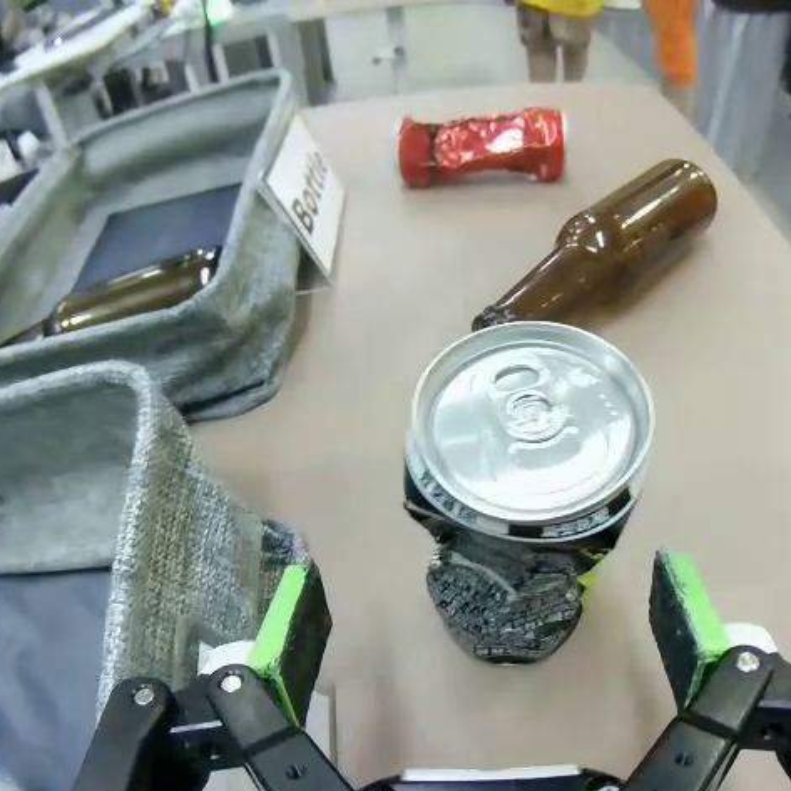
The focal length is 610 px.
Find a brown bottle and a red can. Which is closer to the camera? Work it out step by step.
Brown bottle: pixel (627, 238), depth ≈ 31.5 cm
Red can: pixel (524, 141), depth ≈ 41.0 cm
Compare the depths: 31.5 < 41.0
Closer: brown bottle
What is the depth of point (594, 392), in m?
0.13
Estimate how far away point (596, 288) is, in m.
0.31
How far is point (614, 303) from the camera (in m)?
0.34
